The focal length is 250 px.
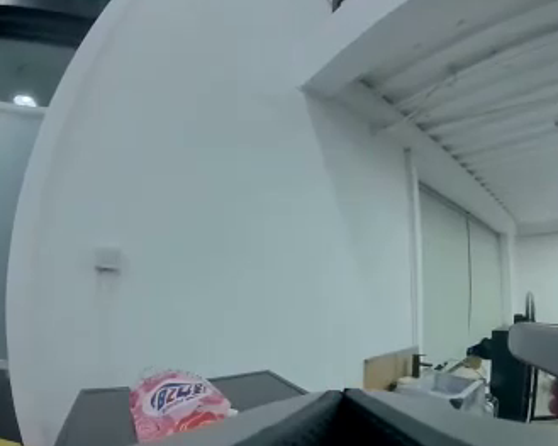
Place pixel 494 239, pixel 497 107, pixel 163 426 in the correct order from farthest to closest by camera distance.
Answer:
pixel 494 239 > pixel 497 107 > pixel 163 426

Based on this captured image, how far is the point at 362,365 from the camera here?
1360 mm

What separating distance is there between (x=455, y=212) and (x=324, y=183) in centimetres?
233.9

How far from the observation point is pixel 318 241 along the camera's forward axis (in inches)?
54.51

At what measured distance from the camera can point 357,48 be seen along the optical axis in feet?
3.960

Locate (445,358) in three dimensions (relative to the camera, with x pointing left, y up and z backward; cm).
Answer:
(-176.2, -146.1, -212.9)

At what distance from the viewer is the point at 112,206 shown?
3.107 feet

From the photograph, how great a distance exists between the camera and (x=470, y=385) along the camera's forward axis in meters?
1.109

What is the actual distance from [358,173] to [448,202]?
6.111ft

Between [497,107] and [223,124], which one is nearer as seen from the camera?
[223,124]

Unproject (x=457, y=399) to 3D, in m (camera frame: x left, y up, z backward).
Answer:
(-0.958, -0.978, -0.984)

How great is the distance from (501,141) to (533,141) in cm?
34.6

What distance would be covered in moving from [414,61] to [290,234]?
143.8 centimetres

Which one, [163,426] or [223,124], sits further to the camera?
[223,124]

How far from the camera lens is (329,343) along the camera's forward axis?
50.49 inches

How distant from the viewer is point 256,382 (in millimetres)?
710

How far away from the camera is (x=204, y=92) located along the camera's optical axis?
4.020 ft

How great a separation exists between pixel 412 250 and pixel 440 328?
108.9 cm

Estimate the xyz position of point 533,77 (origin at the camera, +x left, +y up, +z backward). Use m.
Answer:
(-1.684, 1.131, -1.153)

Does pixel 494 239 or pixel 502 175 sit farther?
pixel 494 239

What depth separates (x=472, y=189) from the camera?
2709 millimetres

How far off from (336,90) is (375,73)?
0.404 metres

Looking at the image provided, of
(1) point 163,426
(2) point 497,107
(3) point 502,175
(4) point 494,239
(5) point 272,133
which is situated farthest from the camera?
(4) point 494,239
